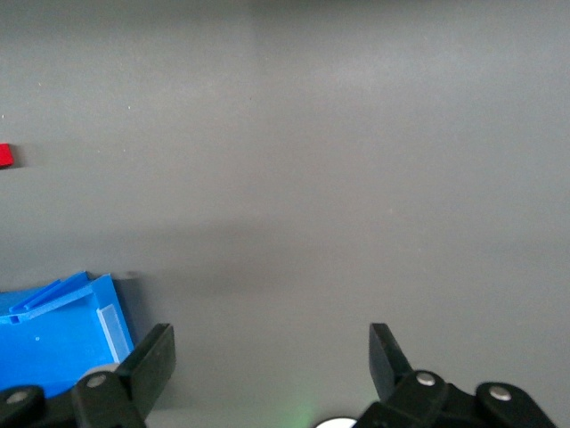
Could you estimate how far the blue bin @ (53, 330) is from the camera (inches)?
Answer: about 25.4 in
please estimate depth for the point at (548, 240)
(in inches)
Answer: about 22.3 in
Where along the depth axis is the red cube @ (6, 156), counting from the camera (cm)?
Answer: about 57.3 cm
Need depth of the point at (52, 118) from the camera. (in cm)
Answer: about 55.9 cm
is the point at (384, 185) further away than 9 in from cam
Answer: yes
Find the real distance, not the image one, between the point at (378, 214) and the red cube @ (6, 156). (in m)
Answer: about 0.629 m
